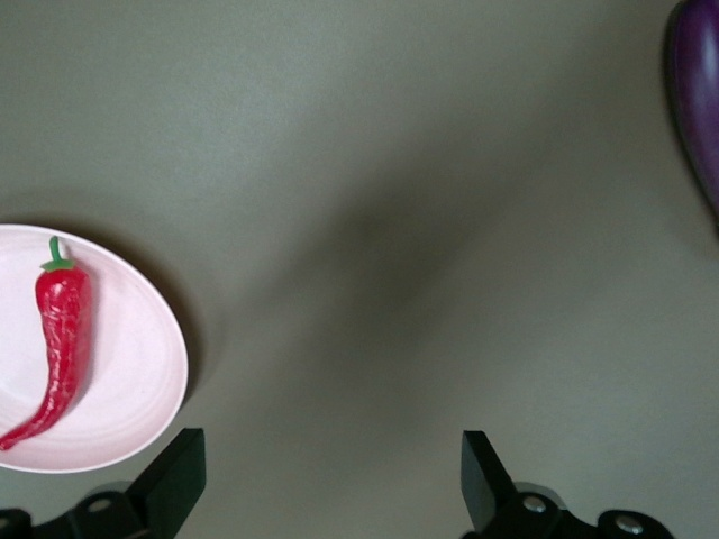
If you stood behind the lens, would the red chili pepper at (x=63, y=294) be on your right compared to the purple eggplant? No.
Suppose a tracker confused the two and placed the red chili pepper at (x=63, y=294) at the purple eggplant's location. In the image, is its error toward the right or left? Right.
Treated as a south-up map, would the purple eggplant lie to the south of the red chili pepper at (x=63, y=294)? Yes.
